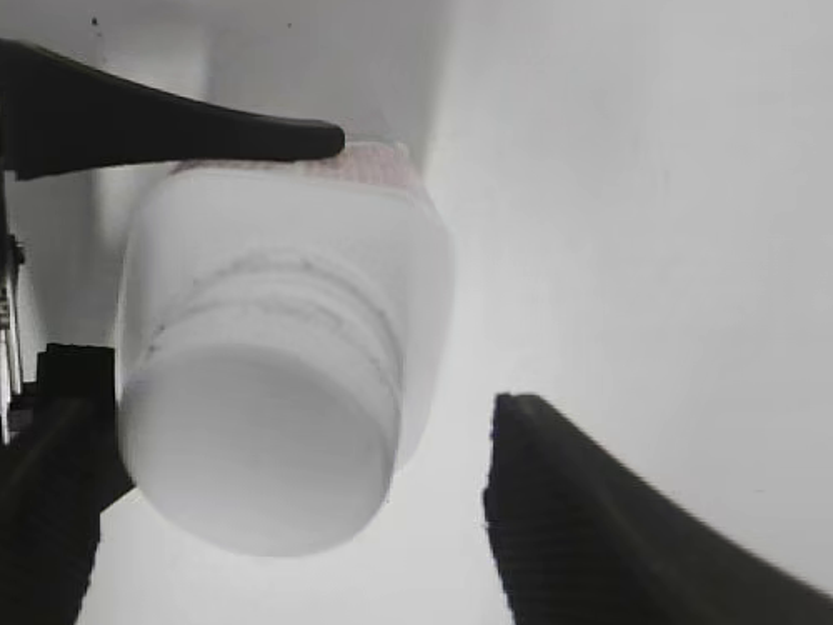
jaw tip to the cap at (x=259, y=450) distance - 0.9cm.
